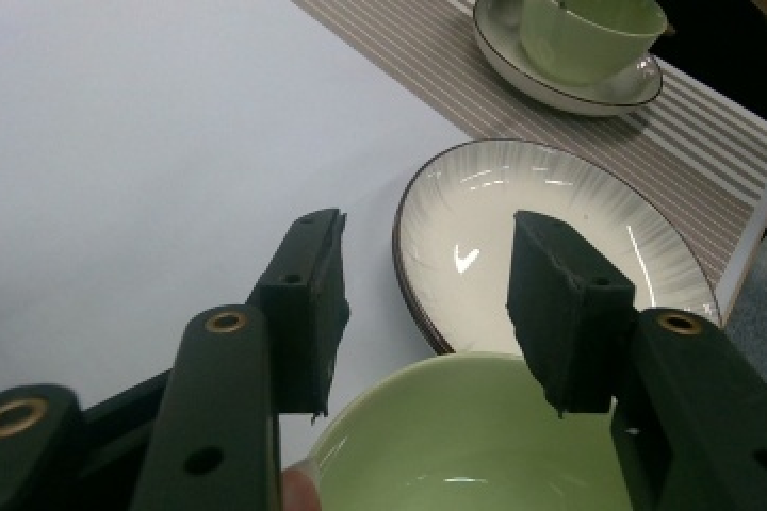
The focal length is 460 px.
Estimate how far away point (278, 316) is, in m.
0.078
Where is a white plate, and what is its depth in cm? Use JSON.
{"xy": [606, 99], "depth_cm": 40.2}
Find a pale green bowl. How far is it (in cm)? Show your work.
Location: (584, 37)
Endpoints: (523, 42), (650, 42)
Size in the image = 650 - 523 = 127 px
Physical size: about 9.9 cm
Depth = focal length * physical size / size in the image = 460 * 9.9 / 127 = 35.9 cm
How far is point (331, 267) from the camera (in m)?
0.091
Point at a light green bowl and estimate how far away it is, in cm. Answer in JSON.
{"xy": [452, 441], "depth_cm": 15.4}
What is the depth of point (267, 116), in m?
0.313
